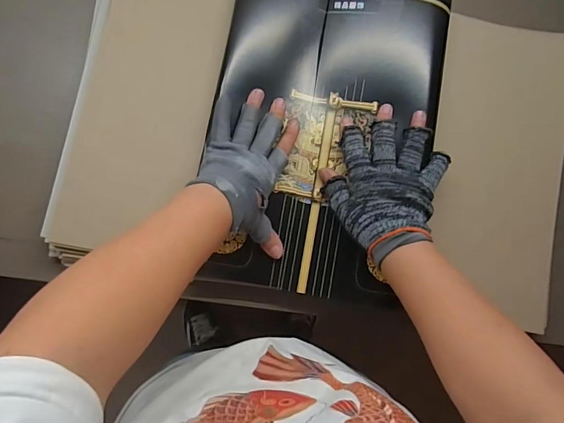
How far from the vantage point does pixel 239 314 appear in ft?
3.882

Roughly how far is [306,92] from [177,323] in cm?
86.2

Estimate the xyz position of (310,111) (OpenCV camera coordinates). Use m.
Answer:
(0.035, -0.124, 0.494)

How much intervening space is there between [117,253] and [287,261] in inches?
9.00

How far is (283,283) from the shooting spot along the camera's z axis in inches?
18.67

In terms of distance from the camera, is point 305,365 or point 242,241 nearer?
point 305,365

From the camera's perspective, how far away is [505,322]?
325mm

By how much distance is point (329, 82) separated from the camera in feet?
1.608

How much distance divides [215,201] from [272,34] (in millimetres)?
232

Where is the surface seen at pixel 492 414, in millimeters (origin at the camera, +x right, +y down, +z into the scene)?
(156, 150, 298)

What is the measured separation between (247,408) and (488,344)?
0.632ft

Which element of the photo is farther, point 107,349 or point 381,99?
point 381,99

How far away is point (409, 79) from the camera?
0.475 metres

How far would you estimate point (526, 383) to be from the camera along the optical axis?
0.935 feet

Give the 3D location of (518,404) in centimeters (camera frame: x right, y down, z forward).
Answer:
(16.7, 13.6, 28.4)

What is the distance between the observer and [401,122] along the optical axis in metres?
0.471

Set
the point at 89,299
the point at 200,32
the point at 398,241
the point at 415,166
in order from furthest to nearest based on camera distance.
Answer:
the point at 200,32 → the point at 415,166 → the point at 398,241 → the point at 89,299

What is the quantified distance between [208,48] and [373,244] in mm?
318

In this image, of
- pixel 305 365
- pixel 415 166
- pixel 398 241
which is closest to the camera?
pixel 305 365

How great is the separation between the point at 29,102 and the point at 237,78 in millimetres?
259

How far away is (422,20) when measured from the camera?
483 millimetres

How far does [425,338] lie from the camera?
0.359 meters

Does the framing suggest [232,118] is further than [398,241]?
Yes
